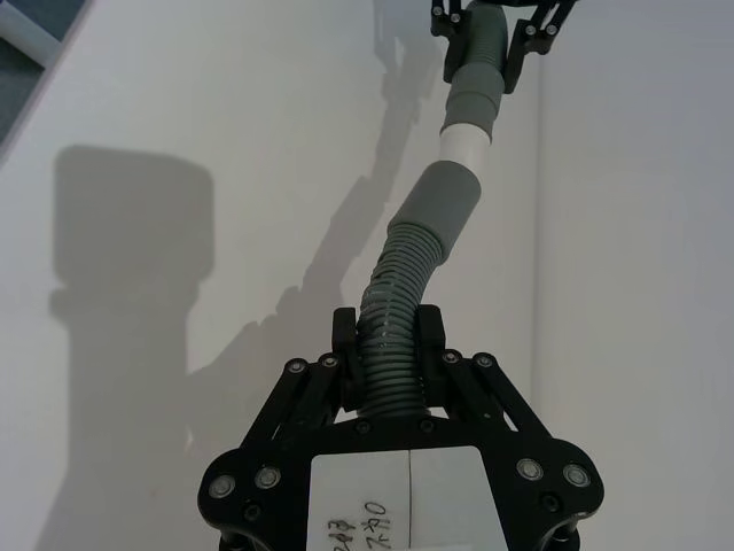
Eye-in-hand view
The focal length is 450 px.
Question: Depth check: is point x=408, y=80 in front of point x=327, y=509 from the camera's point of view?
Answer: No.

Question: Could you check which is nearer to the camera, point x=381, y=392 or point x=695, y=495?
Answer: Point x=381, y=392.

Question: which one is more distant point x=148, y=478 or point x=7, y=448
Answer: Point x=148, y=478.

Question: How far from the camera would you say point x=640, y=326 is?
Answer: Approximately 48.2 centimetres.

